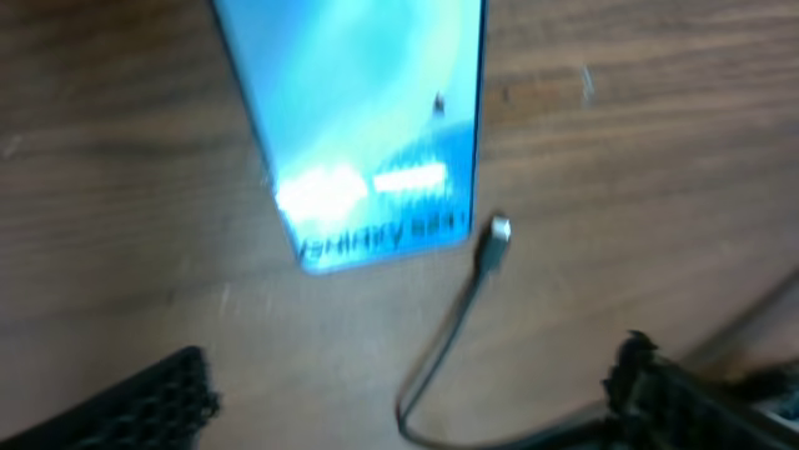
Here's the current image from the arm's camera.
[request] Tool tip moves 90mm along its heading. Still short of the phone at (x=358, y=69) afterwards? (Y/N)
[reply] N.
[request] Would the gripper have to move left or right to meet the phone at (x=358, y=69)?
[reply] My answer: left.
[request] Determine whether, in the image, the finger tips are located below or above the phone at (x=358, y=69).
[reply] The finger tips appear below the phone at (x=358, y=69) in the image.
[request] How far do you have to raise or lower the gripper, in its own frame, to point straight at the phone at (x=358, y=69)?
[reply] Move 61mm up.
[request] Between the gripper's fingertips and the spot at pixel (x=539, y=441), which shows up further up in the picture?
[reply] The gripper's fingertips are further up in the picture.
